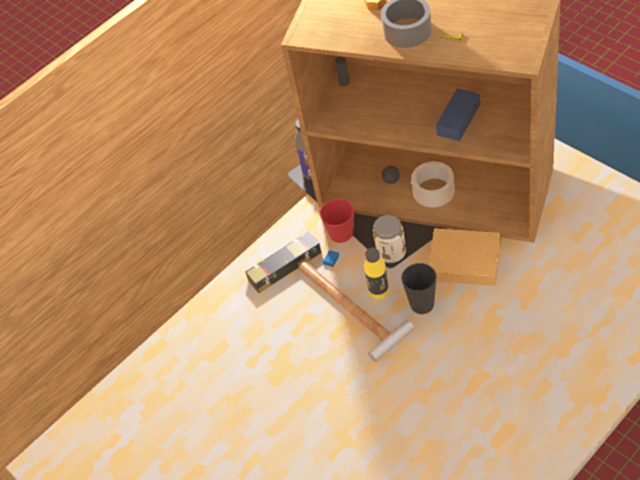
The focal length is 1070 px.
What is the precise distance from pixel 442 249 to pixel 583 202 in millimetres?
346

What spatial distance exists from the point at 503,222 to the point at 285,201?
2.776ft

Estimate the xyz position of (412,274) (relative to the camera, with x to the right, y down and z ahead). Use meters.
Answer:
(0.195, 0.073, 2.254)

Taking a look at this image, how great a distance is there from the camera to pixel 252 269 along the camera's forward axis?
2.369 metres

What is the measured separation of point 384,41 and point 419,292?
0.513m

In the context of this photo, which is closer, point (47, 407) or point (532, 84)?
point (532, 84)

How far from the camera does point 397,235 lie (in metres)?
2.304

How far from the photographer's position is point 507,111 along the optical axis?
2244 mm

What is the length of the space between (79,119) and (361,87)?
61.6 cm

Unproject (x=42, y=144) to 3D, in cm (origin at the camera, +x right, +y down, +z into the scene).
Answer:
(-58.8, -20.2, 226.8)

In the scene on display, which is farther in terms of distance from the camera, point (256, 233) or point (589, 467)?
point (256, 233)

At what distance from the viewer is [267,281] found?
2363mm

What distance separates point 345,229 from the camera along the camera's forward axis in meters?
2.380

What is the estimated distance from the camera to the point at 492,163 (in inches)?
97.93

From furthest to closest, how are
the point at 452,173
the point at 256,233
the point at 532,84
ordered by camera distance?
the point at 256,233, the point at 452,173, the point at 532,84

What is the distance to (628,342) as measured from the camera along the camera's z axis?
2.166m

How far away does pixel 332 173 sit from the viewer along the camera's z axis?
251.9 centimetres
